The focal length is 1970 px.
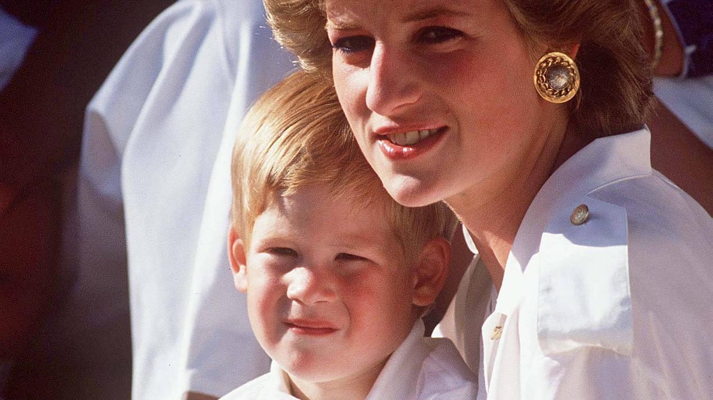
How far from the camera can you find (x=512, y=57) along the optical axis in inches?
119

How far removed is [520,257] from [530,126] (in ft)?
0.69

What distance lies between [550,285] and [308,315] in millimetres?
769

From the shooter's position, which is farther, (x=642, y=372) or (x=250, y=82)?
(x=250, y=82)

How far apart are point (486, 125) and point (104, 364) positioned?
3560mm

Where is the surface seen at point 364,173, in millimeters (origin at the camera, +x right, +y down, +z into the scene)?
(14, -48, 3545)

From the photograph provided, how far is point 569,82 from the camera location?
3076 millimetres

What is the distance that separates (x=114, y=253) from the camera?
6453 millimetres

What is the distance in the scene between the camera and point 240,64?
201 inches

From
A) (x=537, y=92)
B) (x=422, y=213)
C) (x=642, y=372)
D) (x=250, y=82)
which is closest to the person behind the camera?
(x=642, y=372)

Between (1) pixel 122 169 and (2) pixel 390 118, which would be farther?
(1) pixel 122 169

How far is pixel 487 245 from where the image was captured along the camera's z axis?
348 cm

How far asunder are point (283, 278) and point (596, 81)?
27.1 inches

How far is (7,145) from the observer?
242 inches

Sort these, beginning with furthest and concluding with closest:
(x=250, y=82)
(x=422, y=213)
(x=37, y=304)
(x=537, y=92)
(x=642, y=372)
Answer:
1. (x=37, y=304)
2. (x=250, y=82)
3. (x=422, y=213)
4. (x=537, y=92)
5. (x=642, y=372)

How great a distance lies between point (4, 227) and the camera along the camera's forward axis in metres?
5.93

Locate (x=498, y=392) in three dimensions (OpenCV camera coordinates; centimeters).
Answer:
(21, 29, 298)

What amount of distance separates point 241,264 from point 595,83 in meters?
1.06

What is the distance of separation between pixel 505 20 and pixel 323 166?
0.66 metres

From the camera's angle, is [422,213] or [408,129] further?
[422,213]

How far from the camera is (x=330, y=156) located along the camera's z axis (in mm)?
3566

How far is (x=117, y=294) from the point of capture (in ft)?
21.4

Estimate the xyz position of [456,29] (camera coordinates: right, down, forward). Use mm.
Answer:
(149, -253, 2934)
